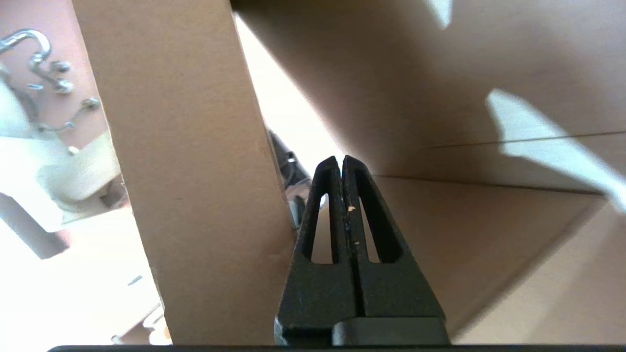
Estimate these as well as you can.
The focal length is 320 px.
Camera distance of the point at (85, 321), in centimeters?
Approximately 144.1 centimeters
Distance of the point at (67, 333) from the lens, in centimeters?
Approximately 143.3 centimeters
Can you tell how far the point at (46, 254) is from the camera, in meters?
Approximately 1.381 meters
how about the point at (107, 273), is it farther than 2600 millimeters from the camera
Nope
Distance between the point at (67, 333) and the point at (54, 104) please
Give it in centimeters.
Approximately 106.1 centimeters
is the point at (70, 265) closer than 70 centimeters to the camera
Nope
